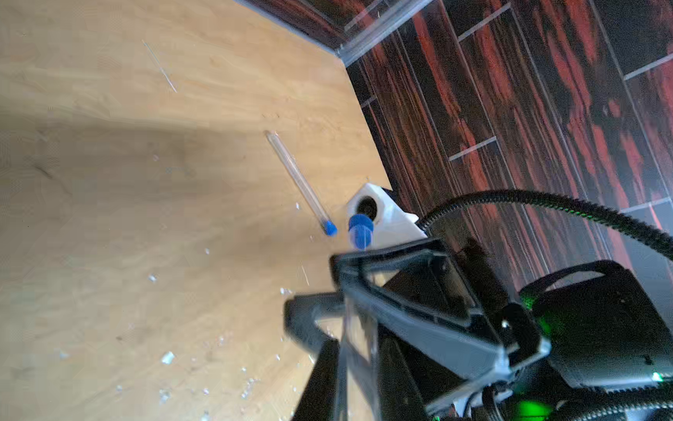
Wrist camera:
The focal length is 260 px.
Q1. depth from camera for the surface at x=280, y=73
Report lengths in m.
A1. 0.440m

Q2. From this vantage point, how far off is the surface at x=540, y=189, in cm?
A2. 54.3cm

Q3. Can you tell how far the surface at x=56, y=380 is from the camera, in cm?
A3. 16.6cm

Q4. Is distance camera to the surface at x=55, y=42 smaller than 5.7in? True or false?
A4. false

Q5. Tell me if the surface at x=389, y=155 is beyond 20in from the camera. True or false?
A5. true

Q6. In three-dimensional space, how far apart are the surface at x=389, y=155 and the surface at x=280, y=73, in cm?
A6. 35.9cm

